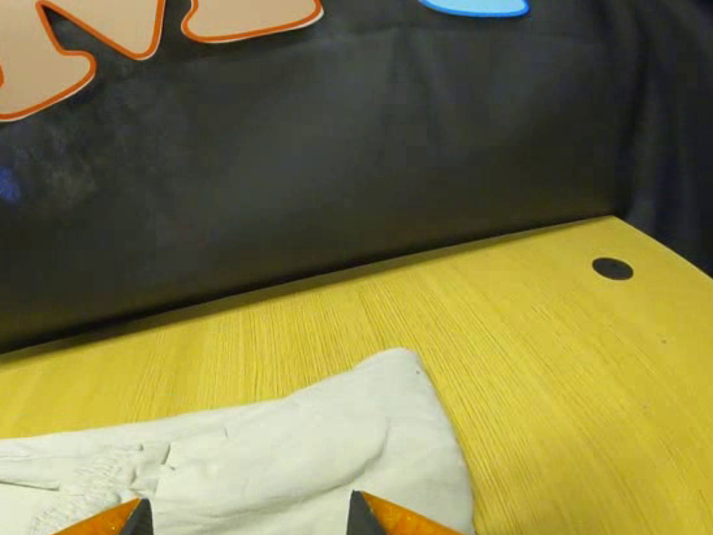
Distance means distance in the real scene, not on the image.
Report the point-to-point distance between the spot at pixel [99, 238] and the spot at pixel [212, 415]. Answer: 29.3 cm.
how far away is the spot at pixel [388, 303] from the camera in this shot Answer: 48.7 cm.
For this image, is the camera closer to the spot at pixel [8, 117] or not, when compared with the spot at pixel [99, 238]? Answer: Yes.
